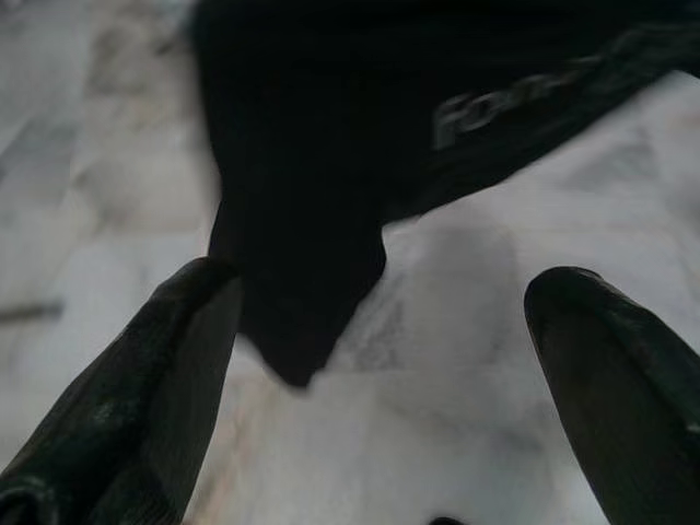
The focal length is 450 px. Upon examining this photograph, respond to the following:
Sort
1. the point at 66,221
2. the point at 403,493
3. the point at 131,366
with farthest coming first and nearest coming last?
the point at 66,221 → the point at 403,493 → the point at 131,366

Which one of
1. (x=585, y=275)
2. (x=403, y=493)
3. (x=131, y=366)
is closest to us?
(x=131, y=366)

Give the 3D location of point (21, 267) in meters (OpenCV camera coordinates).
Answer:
(-0.651, 0.013, 0.874)

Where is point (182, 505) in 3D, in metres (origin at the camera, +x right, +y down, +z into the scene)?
(-0.028, 0.040, 0.072)

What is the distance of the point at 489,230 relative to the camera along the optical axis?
82.9cm

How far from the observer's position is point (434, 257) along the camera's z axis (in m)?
0.816

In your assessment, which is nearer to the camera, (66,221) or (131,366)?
(131,366)

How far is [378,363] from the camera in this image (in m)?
0.733

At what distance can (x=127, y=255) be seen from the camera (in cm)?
85.6

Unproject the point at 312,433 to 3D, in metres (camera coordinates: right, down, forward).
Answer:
(-0.064, 0.268, 0.693)

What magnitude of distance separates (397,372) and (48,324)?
0.642 metres

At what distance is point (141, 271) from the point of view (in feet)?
2.749

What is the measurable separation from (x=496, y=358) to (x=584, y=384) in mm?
689

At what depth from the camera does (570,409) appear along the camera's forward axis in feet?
0.281

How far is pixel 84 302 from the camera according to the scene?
0.828 metres

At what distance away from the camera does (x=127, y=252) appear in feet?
2.815

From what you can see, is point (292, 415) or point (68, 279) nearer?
point (292, 415)

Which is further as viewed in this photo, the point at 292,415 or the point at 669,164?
the point at 669,164

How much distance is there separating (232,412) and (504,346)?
0.456 m

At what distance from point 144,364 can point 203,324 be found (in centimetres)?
1.5

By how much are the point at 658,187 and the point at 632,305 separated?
0.919m

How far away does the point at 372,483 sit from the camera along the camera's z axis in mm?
655

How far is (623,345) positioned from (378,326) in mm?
702
